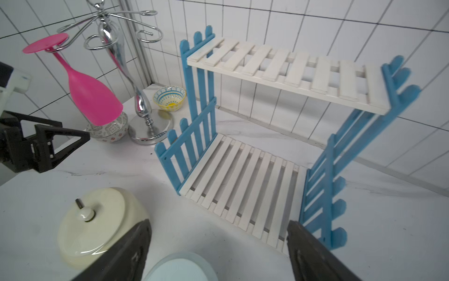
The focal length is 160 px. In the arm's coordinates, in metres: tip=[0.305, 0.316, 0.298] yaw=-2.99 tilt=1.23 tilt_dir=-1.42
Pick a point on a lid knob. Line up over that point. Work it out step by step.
Lid knob: at (86, 214)
Spot straight below the gripper: (219, 280)
Offset right in the image ≈ -0.209 m
Offset up in the image ≈ 0.062 m
Image right, in the arm's axes = (cos(yaw), sin(yaw)) = (cos(-2.99), sin(-2.99)) = (-0.989, -0.151)
Image up, in the arm's axes = (-sin(yaw), cos(yaw)) = (0.151, -0.989)
Move = offset right × image right + offset up × image up = -0.209 × (-0.989, -0.151) + 0.062 × (0.151, -0.989) = (0.216, -0.030) m
Goal = tip + move = (0.305, 0.316) + (0.216, -0.030) = (0.521, 0.286) m
Distance to move = √(0.216² + (-0.030)²) = 0.218 m
Lined up to begin with (within 0.02 m)? 0.218 ≥ 0.02, so no
